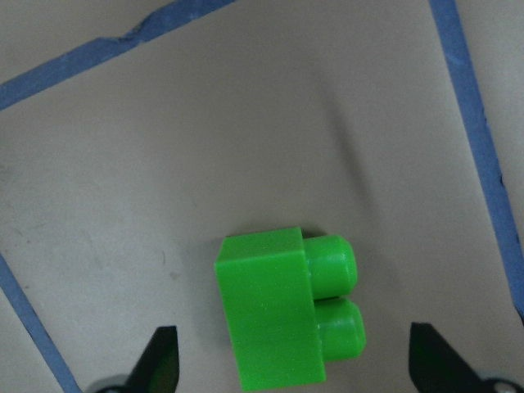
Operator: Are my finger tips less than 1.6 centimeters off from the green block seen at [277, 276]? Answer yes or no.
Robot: no
